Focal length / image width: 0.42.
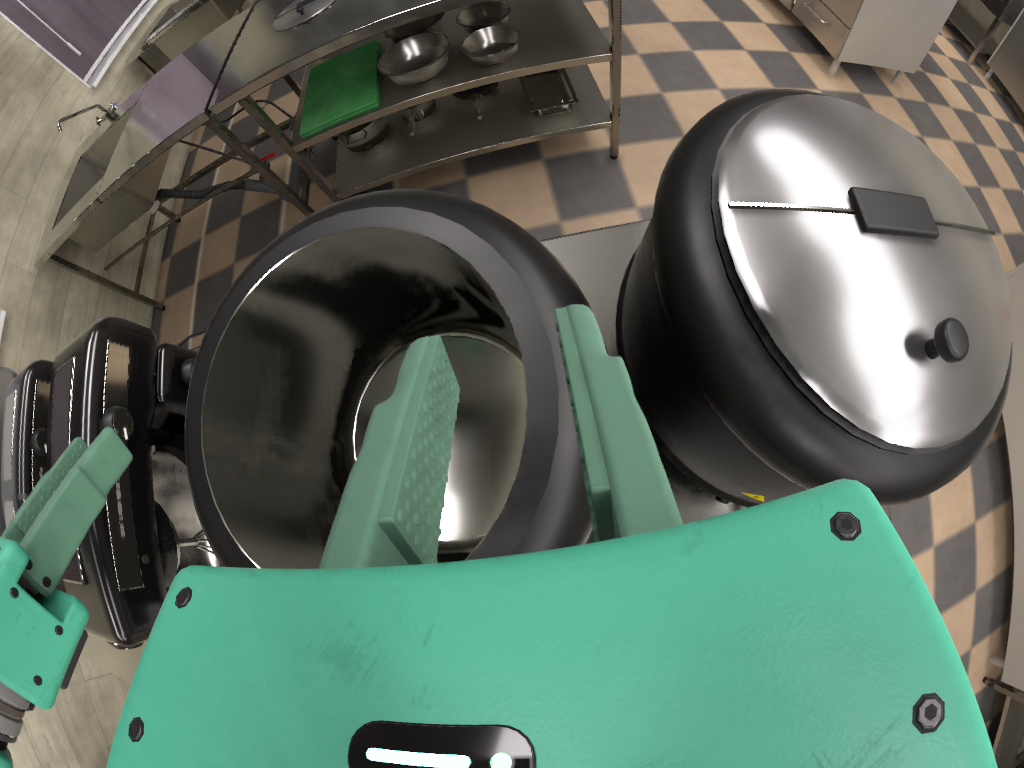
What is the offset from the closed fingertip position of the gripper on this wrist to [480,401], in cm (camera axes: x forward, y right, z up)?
(28.9, -2.9, -3.5)

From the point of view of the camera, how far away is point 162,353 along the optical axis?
359 millimetres

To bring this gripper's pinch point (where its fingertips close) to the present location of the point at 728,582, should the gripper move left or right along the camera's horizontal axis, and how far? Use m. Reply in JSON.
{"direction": "right", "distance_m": 0.025}

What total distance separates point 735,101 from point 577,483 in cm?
28.2

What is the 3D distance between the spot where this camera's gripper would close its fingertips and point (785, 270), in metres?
0.16

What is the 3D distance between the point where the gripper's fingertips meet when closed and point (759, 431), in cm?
15.1

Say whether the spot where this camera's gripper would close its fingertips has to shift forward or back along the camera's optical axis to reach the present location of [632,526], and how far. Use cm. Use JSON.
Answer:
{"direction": "back", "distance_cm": 8.4}

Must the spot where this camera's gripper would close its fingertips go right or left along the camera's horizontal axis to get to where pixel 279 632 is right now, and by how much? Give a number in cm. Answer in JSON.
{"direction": "left", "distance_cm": 2.8}

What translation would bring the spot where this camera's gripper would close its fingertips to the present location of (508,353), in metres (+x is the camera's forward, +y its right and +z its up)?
(0.294, -0.001, 0.013)

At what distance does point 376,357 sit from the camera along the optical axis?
44.6cm

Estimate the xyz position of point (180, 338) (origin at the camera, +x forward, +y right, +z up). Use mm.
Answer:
(1751, -1687, 232)

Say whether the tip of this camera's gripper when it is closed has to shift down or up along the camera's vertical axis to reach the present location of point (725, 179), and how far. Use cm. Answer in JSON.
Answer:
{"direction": "up", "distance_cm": 9.8}

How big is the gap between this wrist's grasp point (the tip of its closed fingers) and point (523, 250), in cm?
10.6

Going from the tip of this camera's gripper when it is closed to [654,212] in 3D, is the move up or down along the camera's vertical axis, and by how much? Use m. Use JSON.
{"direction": "up", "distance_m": 0.090}

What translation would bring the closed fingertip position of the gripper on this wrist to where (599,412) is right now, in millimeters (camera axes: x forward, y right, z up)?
(-62, 19, -23)

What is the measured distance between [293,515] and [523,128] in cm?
146.8

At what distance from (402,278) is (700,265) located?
8.58 inches

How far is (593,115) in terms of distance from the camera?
1315 millimetres

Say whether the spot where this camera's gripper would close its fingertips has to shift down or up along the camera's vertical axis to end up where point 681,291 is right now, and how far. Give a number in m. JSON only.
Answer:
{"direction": "up", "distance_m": 0.033}

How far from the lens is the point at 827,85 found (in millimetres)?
1412
